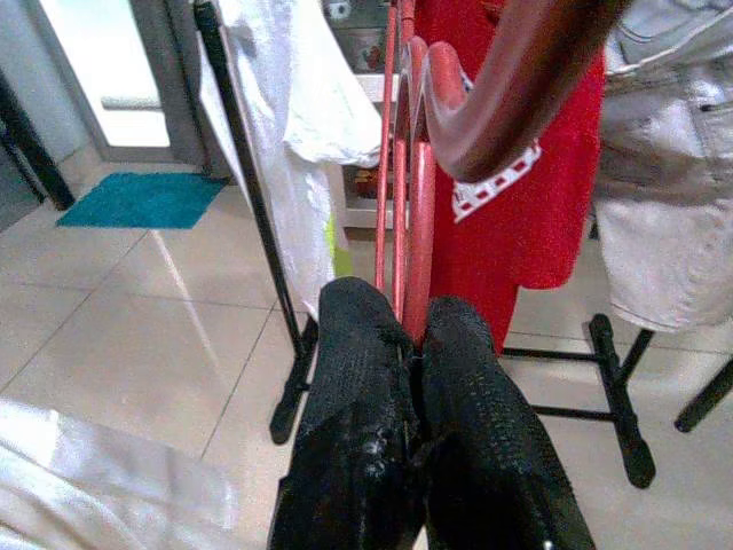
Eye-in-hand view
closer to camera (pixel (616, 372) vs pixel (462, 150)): Pixel (462, 150).
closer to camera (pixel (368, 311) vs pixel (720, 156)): Pixel (368, 311).
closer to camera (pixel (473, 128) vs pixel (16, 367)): Pixel (473, 128).
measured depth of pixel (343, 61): 42.9 centimetres.
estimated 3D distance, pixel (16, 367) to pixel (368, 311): 129.7 centimetres.
